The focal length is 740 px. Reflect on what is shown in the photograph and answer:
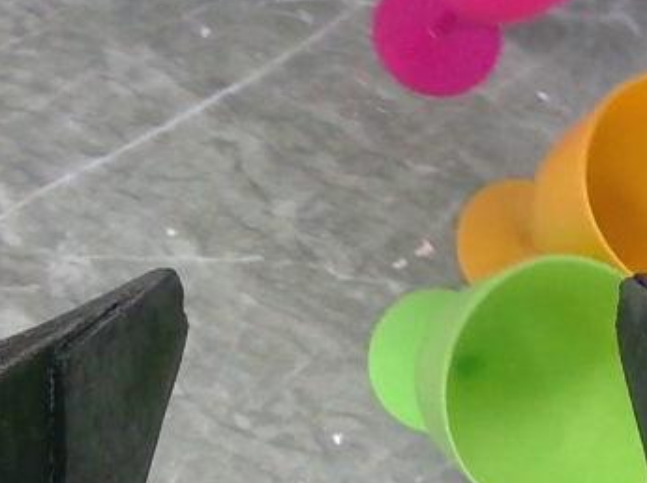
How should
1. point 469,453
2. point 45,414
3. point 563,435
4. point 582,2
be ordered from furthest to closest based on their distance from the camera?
point 582,2 > point 563,435 > point 469,453 > point 45,414

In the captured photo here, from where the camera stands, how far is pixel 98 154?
38.7 centimetres

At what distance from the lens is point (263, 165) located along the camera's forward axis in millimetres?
393

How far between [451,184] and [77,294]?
198mm

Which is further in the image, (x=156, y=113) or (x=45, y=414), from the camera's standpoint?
(x=156, y=113)

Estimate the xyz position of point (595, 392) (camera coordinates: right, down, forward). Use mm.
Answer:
(103, 57, 271)

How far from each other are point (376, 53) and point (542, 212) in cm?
16.8

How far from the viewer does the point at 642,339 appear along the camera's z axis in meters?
0.128

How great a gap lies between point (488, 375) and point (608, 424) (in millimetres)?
76

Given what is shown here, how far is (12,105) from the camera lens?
386mm

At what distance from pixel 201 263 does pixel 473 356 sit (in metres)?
0.145

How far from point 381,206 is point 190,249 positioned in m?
0.101

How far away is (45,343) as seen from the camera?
10.5 cm

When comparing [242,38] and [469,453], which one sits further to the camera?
[242,38]

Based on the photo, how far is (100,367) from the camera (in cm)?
11.5

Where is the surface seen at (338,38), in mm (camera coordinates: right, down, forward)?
(9, -112, 404)

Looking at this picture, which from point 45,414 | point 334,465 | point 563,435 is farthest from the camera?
point 334,465

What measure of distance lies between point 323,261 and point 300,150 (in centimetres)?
6.0

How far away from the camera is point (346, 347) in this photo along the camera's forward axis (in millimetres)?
387

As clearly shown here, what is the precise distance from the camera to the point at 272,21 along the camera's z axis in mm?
402

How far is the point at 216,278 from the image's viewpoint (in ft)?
1.264

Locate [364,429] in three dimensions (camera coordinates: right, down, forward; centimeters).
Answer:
(2.2, 9.6, 38.4)

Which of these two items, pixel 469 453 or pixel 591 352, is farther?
pixel 591 352
